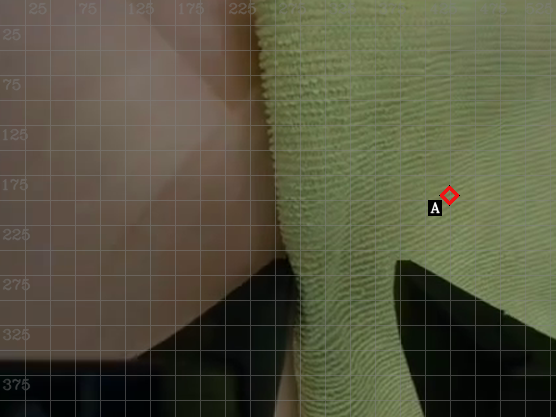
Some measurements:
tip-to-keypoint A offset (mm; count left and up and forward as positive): [-35, +14, +34]
